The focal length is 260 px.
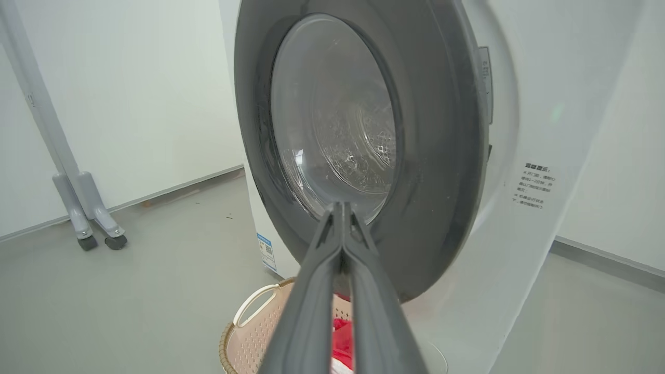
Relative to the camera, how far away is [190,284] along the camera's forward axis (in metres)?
0.71

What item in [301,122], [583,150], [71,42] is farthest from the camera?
[71,42]

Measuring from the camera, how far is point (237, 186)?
1259mm

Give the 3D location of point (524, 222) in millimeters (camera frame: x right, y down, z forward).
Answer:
(202, 38, 258)

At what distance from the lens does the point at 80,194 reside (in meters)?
0.84

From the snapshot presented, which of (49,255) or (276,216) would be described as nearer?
(276,216)

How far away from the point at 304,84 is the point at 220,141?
98.7cm

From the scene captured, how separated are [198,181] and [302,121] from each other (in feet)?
3.21

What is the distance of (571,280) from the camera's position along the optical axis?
684 millimetres

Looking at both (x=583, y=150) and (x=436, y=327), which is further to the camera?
(x=436, y=327)

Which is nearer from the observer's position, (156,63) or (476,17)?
(476,17)

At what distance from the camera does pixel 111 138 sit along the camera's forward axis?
34.36 inches

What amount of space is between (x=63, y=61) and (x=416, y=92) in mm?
1019

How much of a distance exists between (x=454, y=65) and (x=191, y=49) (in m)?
1.14

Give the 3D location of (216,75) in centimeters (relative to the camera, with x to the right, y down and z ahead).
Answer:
(-48.7, -48.1, 110.6)

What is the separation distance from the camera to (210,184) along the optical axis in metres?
1.29

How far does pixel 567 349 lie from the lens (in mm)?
514

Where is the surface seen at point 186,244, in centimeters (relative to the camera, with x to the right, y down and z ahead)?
(-48.3, 20.0, 86.6)

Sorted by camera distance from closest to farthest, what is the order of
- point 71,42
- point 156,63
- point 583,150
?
1. point 583,150
2. point 71,42
3. point 156,63

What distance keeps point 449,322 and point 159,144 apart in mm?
1118

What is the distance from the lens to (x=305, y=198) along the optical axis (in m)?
0.41

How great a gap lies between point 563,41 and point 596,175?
28.01 inches

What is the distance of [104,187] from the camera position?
895 millimetres
